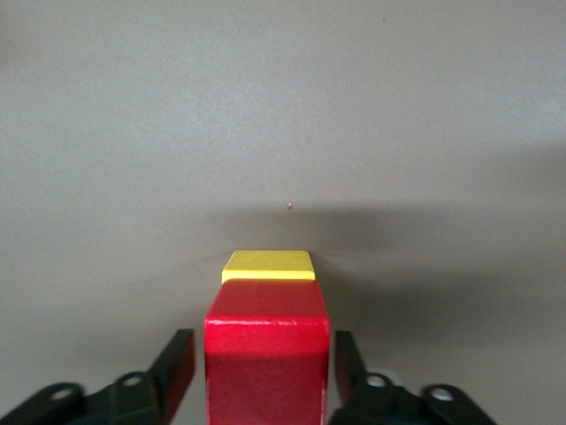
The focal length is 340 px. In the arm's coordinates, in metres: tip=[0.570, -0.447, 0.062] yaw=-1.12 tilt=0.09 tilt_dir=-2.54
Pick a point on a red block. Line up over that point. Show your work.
Red block: pixel (266, 327)
Going straight down, the gripper lands at: (264, 346)
Offset right in the image ≈ 0.004 m
Offset up in the image ≈ 0.024 m
Image right, in the arm's axes = (cos(yaw), sin(yaw)) = (cos(-1.12), sin(-1.12)) = (0.436, -0.900)
Image up, in the arm's axes = (-sin(yaw), cos(yaw)) = (0.900, 0.436)
Move = offset right × image right + offset up × image up = 0.004 × (0.436, -0.900) + 0.024 × (0.900, 0.436) = (0.023, 0.007) m
Goal = tip + move = (0.570, -0.447) + (0.023, 0.007) = (0.593, -0.440) m
Length of the move = √(0.023² + 0.007²) = 0.024 m
Lined up before moving (within 0.02 m)? 0.024 ≥ 0.02, so no
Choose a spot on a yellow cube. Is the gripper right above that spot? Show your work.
Yellow cube: pixel (246, 265)
Going straight down, the gripper lands at: (264, 346)
Offset right in the image ≈ -0.010 m
Offset up in the image ≈ 0.030 m
Image right, in the arm's axes = (cos(yaw), sin(yaw)) = (cos(-1.12), sin(-1.12)) = (0.436, -0.900)
Image up, in the arm's axes = (-sin(yaw), cos(yaw)) = (0.900, 0.436)
Move = offset right × image right + offset up × image up = -0.010 × (0.436, -0.900) + 0.030 × (0.900, 0.436) = (0.023, 0.022) m
Goal = tip + move = (0.570, -0.447) + (0.023, 0.022) = (0.593, -0.425) m
Length of the move = √(0.023² + 0.022²) = 0.032 m
Lined up (within 0.02 m)? 0.032 ≥ 0.02, so no
